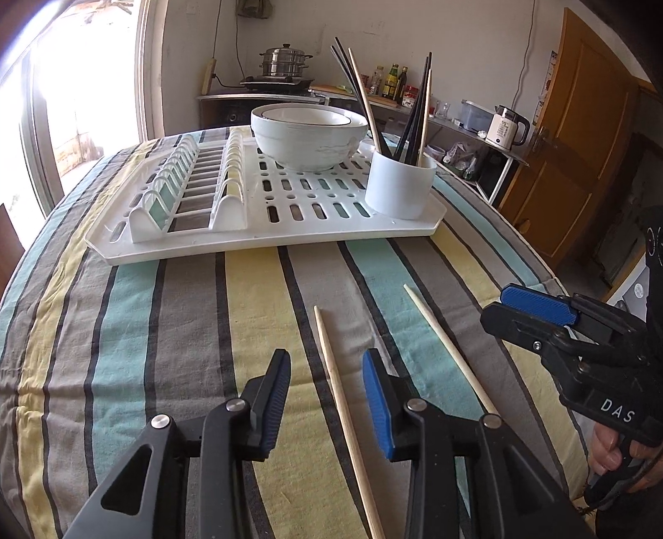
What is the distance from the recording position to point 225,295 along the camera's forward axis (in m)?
0.170

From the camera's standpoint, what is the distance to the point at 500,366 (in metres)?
0.161

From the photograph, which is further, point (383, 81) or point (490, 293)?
point (383, 81)

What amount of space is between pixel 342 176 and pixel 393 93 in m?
1.410

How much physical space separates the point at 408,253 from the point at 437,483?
21.2cm

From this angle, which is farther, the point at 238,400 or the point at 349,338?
the point at 349,338

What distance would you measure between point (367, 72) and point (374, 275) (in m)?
1.652

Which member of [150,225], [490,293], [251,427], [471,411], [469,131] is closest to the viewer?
[251,427]

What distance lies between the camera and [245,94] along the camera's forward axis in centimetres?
106.0

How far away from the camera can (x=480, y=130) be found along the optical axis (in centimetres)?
115.5

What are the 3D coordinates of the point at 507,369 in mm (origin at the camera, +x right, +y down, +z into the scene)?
(143, 77, 160)

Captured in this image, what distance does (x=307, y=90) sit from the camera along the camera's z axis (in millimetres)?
1131

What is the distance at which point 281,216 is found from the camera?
235 millimetres

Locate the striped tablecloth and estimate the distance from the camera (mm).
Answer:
[173, 315], 150 mm

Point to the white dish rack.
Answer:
(265,231)

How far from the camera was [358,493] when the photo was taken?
9.3cm

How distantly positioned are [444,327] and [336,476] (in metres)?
0.132

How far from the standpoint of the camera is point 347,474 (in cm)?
10.1

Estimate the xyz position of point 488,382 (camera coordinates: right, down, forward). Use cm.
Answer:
(11.7, 8.1, 15.0)
